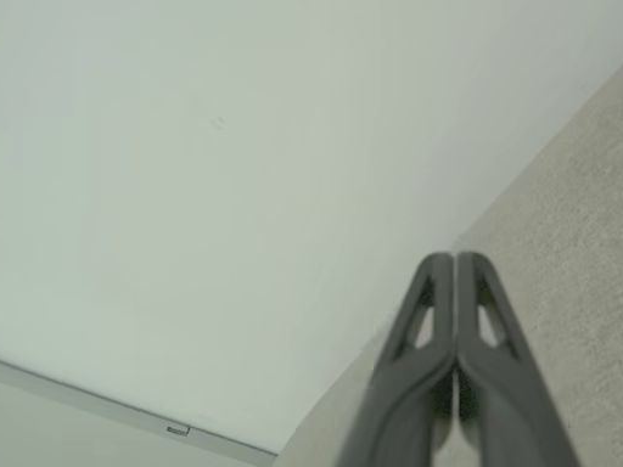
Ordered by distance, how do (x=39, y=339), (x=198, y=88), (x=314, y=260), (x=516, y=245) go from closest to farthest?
(x=516, y=245) < (x=198, y=88) < (x=314, y=260) < (x=39, y=339)

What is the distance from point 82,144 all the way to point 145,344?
37.7 centimetres

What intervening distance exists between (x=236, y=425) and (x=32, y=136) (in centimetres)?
60.4

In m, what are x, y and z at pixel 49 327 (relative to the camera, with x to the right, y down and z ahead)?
(-0.415, 0.153, 1.071)

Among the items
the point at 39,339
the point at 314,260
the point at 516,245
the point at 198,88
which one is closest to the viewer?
the point at 516,245

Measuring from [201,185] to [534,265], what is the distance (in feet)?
1.726

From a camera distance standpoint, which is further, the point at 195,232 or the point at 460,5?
the point at 195,232

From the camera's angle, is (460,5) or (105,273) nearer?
(460,5)

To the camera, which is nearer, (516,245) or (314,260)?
(516,245)

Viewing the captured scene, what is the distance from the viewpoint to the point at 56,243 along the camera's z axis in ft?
3.059

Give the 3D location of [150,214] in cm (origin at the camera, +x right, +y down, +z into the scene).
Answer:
(-20.7, -2.5, 85.2)

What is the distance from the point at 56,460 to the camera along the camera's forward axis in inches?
45.04

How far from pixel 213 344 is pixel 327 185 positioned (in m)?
0.386

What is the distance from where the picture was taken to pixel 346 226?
779mm

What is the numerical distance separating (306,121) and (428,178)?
6.16 inches

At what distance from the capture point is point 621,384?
23.3 cm

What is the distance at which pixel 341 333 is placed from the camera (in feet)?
2.996

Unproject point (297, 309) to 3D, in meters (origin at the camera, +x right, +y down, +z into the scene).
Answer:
(-0.018, 0.111, 0.900)

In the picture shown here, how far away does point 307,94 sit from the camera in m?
0.676

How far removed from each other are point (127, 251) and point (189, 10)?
0.382 m

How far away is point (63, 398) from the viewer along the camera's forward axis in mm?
1200

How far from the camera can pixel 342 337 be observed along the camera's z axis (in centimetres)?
91.6

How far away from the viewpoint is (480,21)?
0.574m
